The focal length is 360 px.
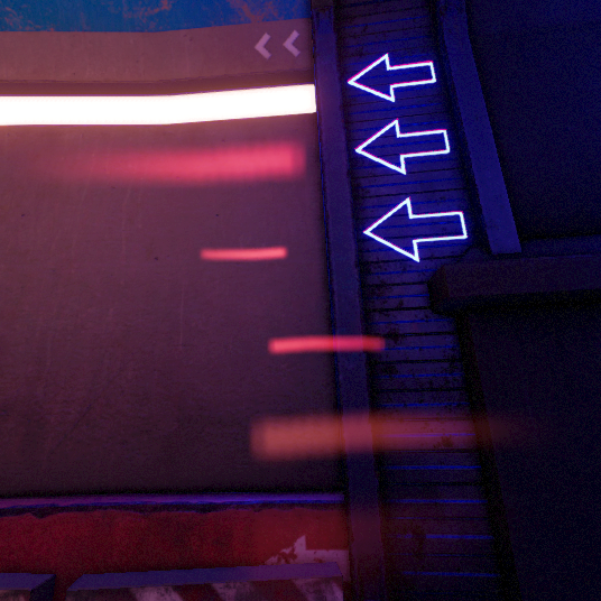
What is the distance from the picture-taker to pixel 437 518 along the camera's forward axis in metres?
4.29

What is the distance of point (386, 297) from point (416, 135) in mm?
2753

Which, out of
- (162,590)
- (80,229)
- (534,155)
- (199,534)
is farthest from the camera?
(80,229)

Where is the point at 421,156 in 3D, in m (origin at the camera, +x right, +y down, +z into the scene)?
(1.86, -2.24, 5.65)

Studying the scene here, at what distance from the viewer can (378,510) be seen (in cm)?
416

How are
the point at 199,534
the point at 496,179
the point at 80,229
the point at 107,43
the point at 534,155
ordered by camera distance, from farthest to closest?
the point at 107,43
the point at 80,229
the point at 534,155
the point at 496,179
the point at 199,534

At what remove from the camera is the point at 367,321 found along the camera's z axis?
498cm

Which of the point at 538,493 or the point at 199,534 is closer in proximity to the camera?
the point at 538,493

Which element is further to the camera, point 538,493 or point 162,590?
point 538,493

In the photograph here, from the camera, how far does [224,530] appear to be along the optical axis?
14.2ft

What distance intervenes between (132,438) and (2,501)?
5.60 ft

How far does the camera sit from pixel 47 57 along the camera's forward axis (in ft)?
20.9

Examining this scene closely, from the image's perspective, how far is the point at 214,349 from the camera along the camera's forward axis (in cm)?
550

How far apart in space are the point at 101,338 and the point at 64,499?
2226 millimetres

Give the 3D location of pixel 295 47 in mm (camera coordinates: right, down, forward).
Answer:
(-108, -4694, 6553)

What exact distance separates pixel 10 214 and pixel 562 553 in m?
8.96

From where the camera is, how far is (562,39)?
6139 millimetres

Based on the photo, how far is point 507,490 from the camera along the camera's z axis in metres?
4.02

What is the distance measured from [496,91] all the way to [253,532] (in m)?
7.37

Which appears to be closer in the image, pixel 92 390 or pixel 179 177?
pixel 92 390

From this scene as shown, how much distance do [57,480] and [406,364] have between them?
16.7 ft

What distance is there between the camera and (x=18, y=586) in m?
3.16

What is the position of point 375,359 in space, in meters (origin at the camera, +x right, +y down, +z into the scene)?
(0.97, 0.77, 4.83)
